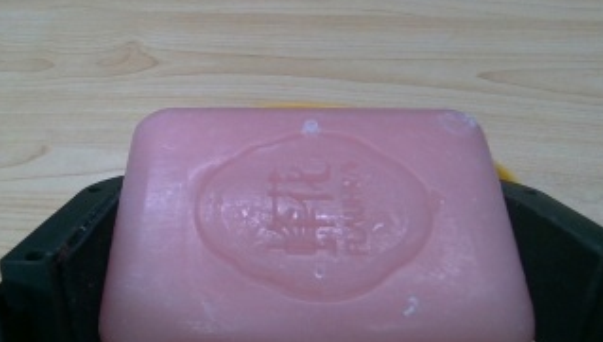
**Question:** Say which is more distant from the camera: point <155, 303> or point <80, 61>. Reply in plain English.
**Answer:** I think point <80, 61>.

**Question:** Estimate how far from the lens the pink soap located at <316, 240> is. (in cm) No need to be exact. Reply in plain English.
**Answer:** I'd estimate 7 centimetres.

**Question:** Range to point <499, 248> (cm)? No need to be exact. Reply in plain English.
**Answer:** Depth: 7 centimetres.

**Question:** What's the distance to point <265, 116> from the camera position (cm)? No need to be exact. Reply in plain English.
**Answer:** About 8 centimetres from the camera.

